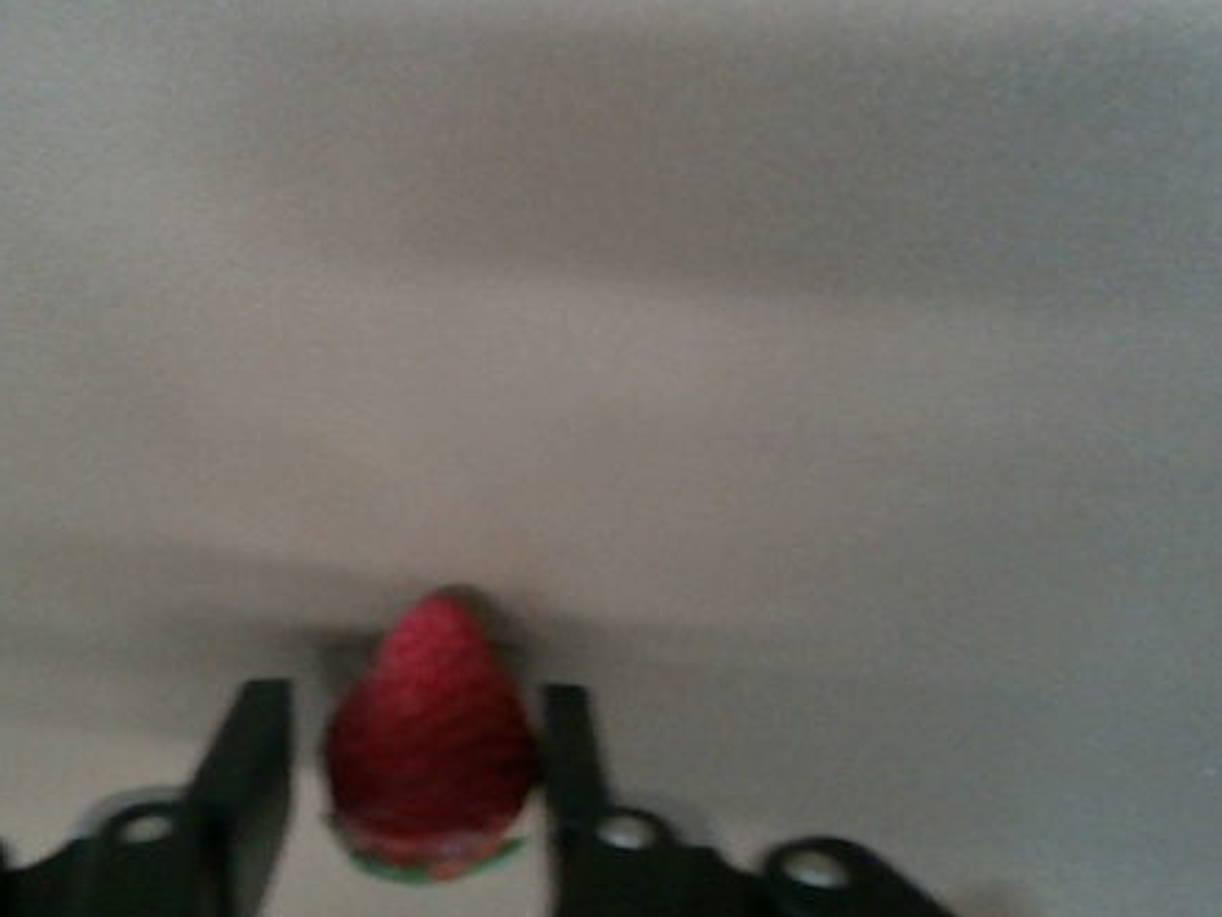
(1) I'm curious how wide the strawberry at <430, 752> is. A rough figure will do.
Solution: Approximately 0.03 metres
